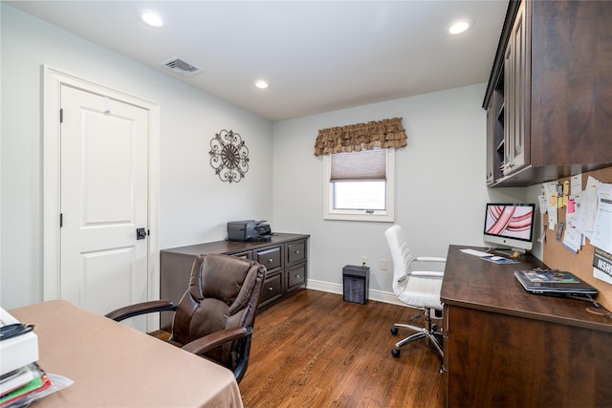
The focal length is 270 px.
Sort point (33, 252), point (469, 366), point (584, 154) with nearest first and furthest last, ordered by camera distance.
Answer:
point (584, 154), point (469, 366), point (33, 252)

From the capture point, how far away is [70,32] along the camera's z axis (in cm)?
206

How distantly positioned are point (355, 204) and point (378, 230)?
1.61ft

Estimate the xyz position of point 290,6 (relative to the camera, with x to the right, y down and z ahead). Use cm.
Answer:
(-10, -131, 176)

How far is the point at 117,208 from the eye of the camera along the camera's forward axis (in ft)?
7.77

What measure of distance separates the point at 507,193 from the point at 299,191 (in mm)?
2556

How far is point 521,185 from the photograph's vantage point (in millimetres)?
2570

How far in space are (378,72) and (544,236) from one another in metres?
2.02

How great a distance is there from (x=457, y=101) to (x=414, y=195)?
1.15 m

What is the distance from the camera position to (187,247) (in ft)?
9.37

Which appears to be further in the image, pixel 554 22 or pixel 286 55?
pixel 286 55

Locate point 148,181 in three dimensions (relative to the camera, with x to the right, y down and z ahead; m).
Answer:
(-1.53, -0.22, 2.59)

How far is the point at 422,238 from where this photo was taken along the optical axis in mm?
3223

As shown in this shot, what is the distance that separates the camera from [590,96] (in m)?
1.07

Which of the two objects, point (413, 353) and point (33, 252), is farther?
point (413, 353)

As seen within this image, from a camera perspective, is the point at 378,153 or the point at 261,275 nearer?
the point at 261,275

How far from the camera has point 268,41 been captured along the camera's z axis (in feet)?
7.07

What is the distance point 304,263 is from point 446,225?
195 centimetres

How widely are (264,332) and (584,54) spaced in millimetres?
2905

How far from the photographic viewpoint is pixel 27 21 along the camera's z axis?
6.07ft

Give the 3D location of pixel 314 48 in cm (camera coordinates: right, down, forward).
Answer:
(7, -131, 225)

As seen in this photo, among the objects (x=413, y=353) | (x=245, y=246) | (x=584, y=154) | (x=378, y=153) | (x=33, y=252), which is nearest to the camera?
(x=584, y=154)

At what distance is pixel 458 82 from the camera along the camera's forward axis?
2889 millimetres
